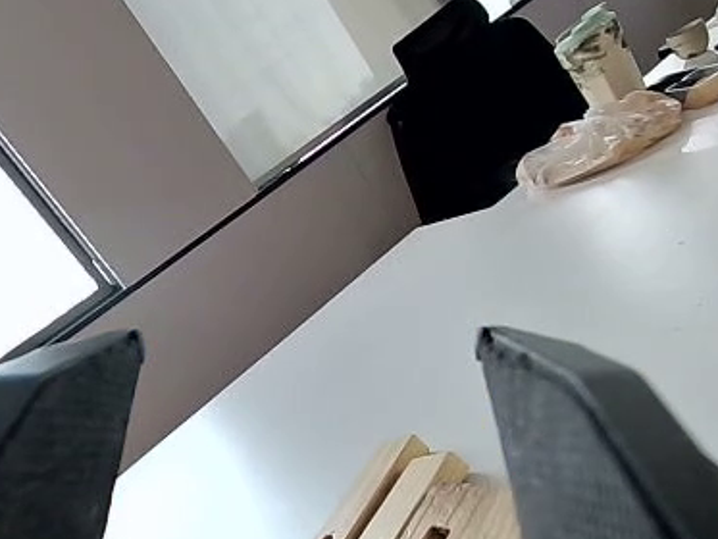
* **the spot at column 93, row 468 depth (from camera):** 8 cm
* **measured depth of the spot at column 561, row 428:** 7 cm
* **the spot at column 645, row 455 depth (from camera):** 6 cm
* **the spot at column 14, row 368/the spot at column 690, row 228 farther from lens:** the spot at column 690, row 228
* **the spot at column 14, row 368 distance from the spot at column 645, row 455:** 8 cm
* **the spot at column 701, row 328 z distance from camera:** 34 cm
